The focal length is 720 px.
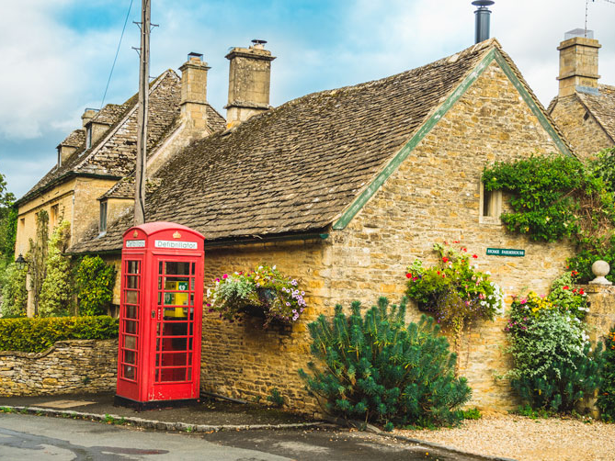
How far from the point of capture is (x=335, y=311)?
38.1 ft

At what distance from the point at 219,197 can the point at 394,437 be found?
8054 millimetres

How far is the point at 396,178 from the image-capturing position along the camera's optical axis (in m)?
12.6

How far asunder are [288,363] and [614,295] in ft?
20.8

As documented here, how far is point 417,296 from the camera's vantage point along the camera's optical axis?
488 inches

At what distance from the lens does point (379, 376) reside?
1083 centimetres

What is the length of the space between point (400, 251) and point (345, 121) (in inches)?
180

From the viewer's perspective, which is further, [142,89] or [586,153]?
[586,153]

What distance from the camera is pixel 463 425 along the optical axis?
11.9 meters

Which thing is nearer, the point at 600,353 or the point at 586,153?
the point at 600,353

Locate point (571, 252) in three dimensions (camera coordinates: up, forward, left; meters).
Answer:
(-0.46, 14.54, -5.34)

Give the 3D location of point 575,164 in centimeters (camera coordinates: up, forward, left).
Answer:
(127, 1387, -517)

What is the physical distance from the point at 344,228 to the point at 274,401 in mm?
3436

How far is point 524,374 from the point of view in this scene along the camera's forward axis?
13.5 meters

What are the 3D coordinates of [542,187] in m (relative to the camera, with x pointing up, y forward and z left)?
(0.82, 13.72, -4.50)

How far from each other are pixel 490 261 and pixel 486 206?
1.10 metres

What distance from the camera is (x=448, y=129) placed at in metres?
13.3

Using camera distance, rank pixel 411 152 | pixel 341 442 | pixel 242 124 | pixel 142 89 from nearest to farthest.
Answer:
1. pixel 341 442
2. pixel 411 152
3. pixel 142 89
4. pixel 242 124

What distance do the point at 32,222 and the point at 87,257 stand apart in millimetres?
9331

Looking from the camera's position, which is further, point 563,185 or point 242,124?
point 242,124

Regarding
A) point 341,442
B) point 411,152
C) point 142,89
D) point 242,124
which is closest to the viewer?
point 341,442

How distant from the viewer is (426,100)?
45.3ft

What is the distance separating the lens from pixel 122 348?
13092 millimetres
